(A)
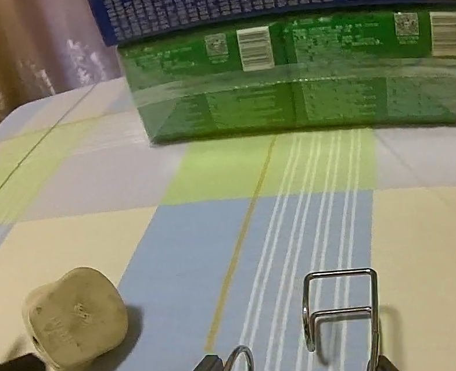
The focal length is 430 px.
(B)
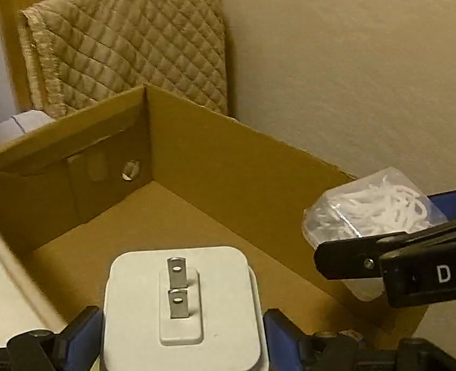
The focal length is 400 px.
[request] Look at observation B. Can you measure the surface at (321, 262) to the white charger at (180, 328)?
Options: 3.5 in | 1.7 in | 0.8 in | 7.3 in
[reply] 3.5 in
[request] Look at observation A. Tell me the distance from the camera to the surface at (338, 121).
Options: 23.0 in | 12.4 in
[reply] 12.4 in
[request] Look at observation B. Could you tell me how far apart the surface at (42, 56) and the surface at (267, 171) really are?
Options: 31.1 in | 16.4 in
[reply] 16.4 in
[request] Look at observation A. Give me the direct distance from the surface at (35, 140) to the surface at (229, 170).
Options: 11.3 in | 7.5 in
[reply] 11.3 in
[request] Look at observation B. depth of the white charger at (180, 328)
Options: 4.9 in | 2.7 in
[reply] 4.9 in
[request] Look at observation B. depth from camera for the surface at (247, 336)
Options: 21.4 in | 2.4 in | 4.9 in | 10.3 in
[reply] 4.9 in
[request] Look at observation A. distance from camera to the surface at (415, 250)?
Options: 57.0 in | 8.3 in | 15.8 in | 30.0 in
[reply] 8.3 in
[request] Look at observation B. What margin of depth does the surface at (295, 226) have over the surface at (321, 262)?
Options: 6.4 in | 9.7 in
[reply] 6.4 in
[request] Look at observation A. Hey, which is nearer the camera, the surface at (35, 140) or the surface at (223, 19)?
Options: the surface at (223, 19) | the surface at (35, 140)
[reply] the surface at (223, 19)
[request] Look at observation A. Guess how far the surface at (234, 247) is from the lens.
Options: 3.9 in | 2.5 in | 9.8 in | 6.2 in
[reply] 9.8 in
